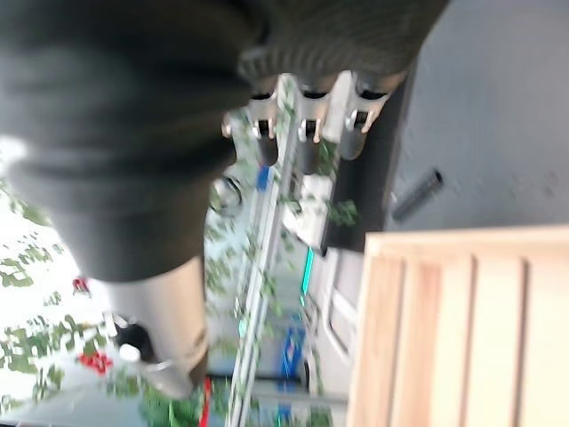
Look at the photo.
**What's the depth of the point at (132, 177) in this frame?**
6.3 centimeters

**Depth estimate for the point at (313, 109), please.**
16.6 centimeters

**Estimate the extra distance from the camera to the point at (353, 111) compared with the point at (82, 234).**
8.3 centimeters

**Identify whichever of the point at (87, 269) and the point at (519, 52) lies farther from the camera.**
the point at (519, 52)

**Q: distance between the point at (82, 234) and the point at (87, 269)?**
1.3 centimeters

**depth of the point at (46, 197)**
6.3 centimeters

